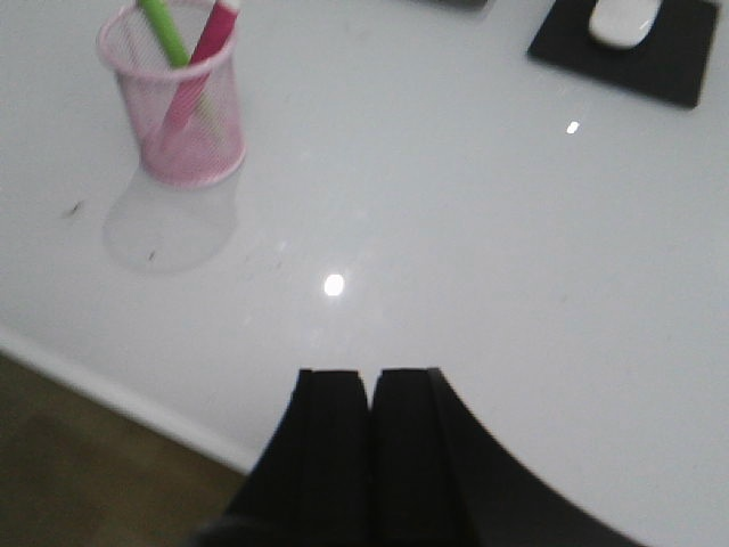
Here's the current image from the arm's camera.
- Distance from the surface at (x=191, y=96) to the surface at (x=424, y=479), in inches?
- 13.6 in
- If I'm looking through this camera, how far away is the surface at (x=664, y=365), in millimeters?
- 364 mm
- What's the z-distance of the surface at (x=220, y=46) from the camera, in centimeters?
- 38.0 cm
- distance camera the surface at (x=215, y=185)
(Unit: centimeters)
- 43.9 cm
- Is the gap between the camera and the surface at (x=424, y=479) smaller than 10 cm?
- Yes
